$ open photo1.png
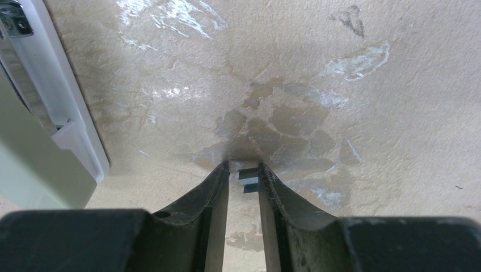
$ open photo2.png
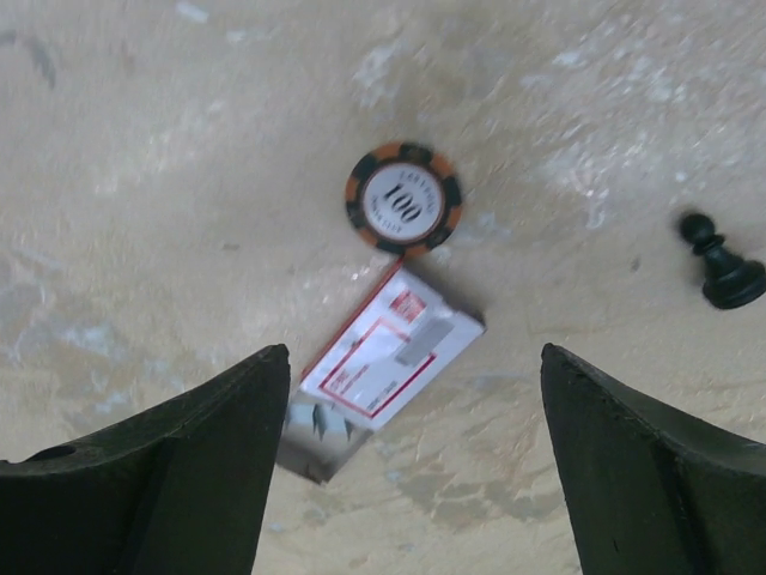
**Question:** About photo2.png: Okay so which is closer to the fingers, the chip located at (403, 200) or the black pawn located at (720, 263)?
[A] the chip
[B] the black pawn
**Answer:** A

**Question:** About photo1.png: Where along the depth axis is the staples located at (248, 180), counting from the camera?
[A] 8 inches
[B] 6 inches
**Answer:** B

